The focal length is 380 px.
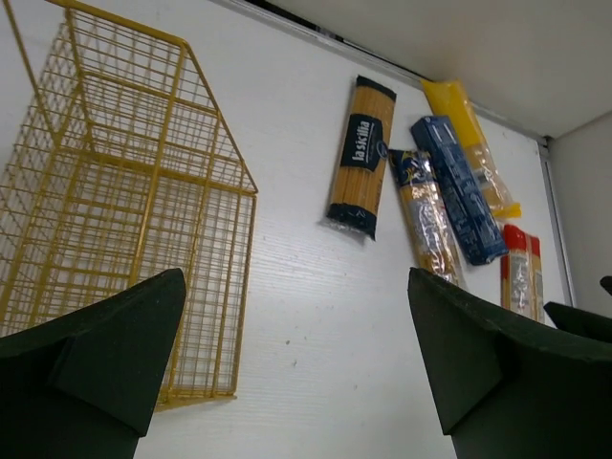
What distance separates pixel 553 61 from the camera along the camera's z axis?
0.677 meters

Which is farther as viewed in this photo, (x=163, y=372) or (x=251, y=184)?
(x=251, y=184)

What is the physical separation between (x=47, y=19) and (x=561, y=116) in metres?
0.945

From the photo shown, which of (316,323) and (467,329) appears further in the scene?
(316,323)

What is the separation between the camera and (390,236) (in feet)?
1.920

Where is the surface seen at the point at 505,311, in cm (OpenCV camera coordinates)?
(5.1, 2.0, 9.6)

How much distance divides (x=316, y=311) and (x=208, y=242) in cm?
16.6

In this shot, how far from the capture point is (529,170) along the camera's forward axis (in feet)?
2.626

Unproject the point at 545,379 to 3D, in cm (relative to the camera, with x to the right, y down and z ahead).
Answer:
(4.1, 2.5, 6.3)

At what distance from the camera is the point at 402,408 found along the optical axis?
1.661 ft

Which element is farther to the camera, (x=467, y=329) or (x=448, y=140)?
(x=448, y=140)

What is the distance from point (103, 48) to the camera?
0.475 m

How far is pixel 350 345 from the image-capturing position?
502mm

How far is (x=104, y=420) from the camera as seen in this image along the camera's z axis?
93 mm

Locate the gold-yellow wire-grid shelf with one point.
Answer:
(246,288)

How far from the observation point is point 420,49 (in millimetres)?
681

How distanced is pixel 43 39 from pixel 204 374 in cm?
44.0

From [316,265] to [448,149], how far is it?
0.323 metres
